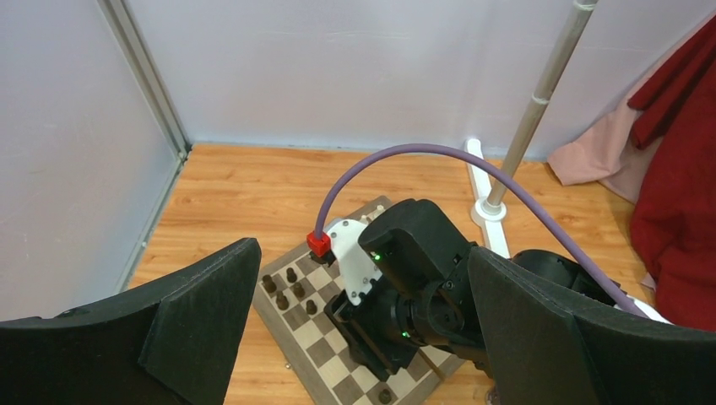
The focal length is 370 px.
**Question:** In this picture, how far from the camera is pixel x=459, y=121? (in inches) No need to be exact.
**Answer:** 29 inches

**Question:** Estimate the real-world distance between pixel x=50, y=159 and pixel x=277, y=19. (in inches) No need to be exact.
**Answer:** 15 inches

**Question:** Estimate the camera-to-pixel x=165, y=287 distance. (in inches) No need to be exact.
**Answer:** 4 inches

